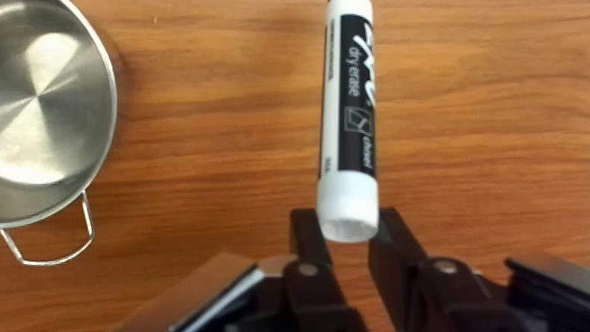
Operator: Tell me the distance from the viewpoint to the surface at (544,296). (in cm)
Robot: Approx. 12.0 cm
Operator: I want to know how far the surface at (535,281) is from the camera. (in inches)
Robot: Approx. 4.9 in
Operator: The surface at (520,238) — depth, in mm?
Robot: Approx. 325 mm
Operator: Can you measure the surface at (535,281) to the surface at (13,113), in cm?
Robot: Approx. 24.4 cm
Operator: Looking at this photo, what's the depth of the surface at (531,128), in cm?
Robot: Approx. 31.5 cm
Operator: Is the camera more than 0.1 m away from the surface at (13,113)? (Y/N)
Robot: Y
